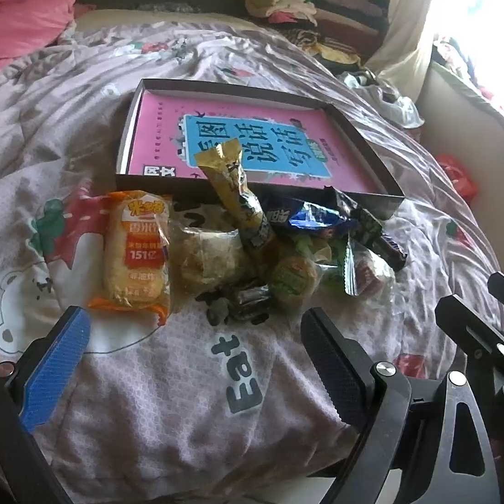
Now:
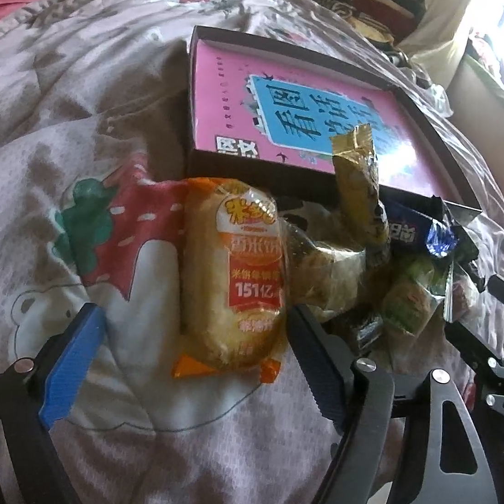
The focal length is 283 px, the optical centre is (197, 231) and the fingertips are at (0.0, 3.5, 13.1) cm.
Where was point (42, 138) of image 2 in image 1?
[24, 174]
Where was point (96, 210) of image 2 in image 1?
[56, 217]
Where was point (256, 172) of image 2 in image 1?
[166, 187]
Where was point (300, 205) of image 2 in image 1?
[198, 206]
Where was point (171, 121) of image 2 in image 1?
[112, 158]
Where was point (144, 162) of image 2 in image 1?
[87, 186]
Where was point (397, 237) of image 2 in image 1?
[275, 220]
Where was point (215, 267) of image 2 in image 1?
[118, 242]
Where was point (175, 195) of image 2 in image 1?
[103, 204]
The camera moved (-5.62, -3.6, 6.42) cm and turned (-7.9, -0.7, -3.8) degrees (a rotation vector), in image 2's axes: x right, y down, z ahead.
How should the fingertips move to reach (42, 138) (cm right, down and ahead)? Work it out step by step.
Match in image 1: (24, 174)
Lens distortion: too large to triangulate
Estimated depth ~ 15.9 cm
Right of the camera ~ -10.3 cm
Down from the camera ~ -6.2 cm
Offset = (right, down, depth) - fingertips = (-10.3, -6.2, 15.9) - (0.0, 3.5, 13.1) = (-10.3, -9.7, 2.8) cm
Between the fingers? no
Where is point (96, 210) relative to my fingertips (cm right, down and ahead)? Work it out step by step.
Match in image 1: (56, 217)
Lens distortion: large, but it mostly cancels out here
With the camera's turn undone = (56, 217) rotated by (7.9, 0.7, 3.8) degrees = (60, 168)
Parallax in y = 168 - 210 = -42 px
Pixels from centre = 168 - 231 = -63 px
Depth = (focal length * move down - pixels from centre * move ahead) / parallax = (283 * (-3.6) - (-63) * 6.42) / (-42) = (-1018.8 - (-404.46)) / (-42) = -614.34 / (-42) = 14.6 cm
Right of the camera ~ -5.5 cm
Down from the camera ~ -1.2 cm
Offset = (right, down, depth) - fingertips = (-5.5, -1.2, 14.6) - (0.0, 3.5, 13.1) = (-5.5, -4.7, 1.5) cm
Between the fingers? no
